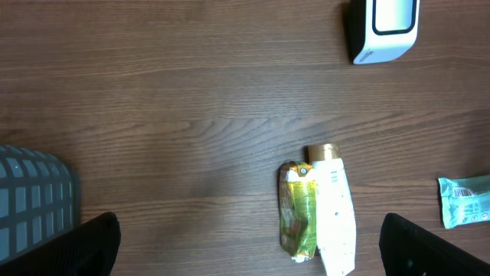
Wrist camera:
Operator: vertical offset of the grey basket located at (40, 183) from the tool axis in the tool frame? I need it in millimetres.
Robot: down 98
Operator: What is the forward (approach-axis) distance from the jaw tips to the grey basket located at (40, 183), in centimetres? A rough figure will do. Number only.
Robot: 16
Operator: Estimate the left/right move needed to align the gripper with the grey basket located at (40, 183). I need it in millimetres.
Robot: left 236
